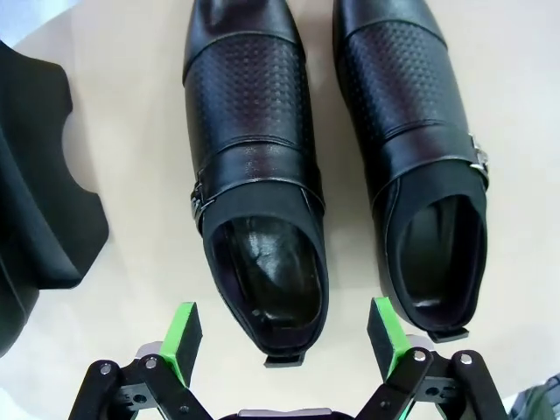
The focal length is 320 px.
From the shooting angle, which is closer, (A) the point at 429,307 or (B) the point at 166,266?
(A) the point at 429,307

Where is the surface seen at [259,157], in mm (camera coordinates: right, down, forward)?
(-11, -30, 157)

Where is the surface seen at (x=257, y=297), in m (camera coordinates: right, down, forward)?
(-0.014, 0.049, 0.193)

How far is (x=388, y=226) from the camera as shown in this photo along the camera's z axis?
0.536 ft

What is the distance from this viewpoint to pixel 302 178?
0.16m

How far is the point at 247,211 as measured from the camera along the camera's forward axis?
15.2 centimetres

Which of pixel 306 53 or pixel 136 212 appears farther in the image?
pixel 136 212

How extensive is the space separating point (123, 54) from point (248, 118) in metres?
0.14

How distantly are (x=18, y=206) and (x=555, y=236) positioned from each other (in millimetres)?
500

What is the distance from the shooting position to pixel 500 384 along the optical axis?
33.6cm

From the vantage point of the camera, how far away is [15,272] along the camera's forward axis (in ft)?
0.61

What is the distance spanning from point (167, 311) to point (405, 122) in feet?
0.90

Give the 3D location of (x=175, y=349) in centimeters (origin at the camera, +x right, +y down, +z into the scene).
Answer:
(-3.6, 4.5, 9.9)

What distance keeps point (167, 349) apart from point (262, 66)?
0.15 metres

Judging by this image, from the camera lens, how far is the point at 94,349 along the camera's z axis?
330mm

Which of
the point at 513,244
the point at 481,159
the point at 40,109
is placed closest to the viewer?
the point at 481,159

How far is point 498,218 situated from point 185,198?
0.28 metres

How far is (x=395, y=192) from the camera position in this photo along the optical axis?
6.13 inches

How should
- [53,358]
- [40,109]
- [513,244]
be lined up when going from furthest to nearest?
[53,358] > [513,244] > [40,109]

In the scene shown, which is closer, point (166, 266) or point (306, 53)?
point (306, 53)

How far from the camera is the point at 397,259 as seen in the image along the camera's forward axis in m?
0.17

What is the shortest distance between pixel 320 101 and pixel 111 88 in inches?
6.64

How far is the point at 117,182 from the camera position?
25.3 cm
